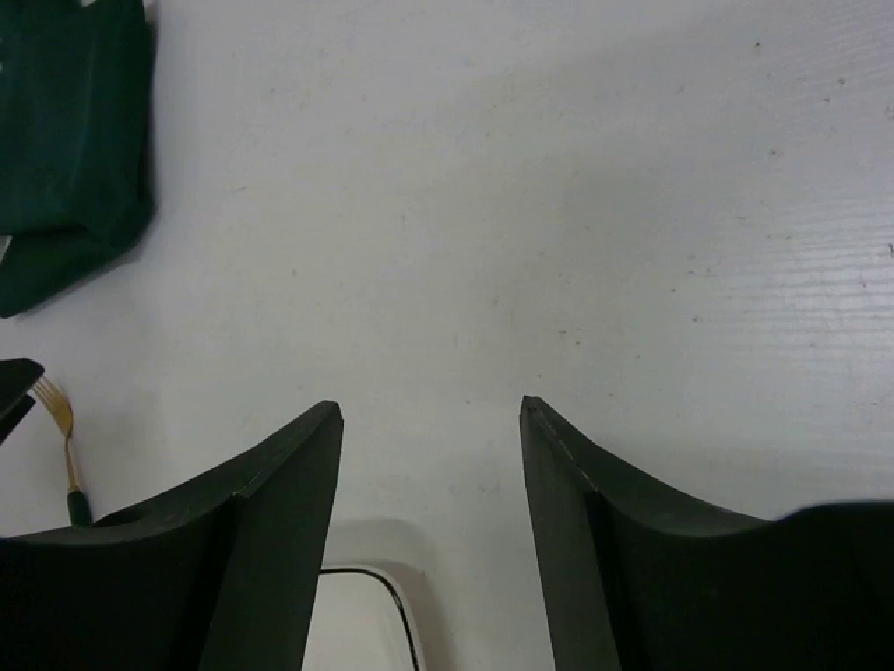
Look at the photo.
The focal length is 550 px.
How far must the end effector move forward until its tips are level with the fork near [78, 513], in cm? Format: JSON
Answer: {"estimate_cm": 8.8}
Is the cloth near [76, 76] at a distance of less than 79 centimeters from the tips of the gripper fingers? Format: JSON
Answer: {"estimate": true}
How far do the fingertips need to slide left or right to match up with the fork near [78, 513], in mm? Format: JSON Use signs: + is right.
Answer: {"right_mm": -280}
